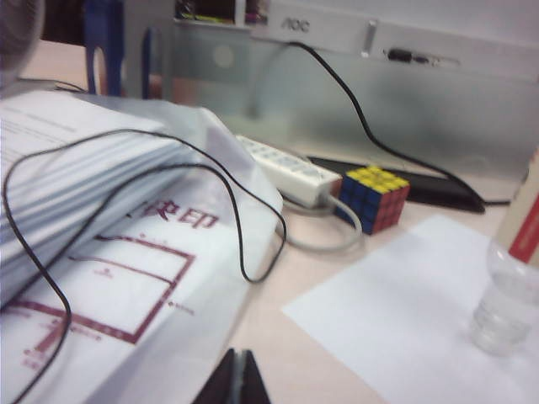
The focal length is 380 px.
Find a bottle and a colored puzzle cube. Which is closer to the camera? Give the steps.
Bottle: pixel (506, 315), depth ≈ 29.1 cm
Colored puzzle cube: pixel (373, 191), depth ≈ 42.7 cm
Comparison: 29.1 < 42.7
Closer to the camera: bottle
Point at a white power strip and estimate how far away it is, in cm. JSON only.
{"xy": [306, 183], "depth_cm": 45.7}
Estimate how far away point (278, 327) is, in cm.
30.8
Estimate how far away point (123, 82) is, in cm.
51.0
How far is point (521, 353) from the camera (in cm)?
31.4
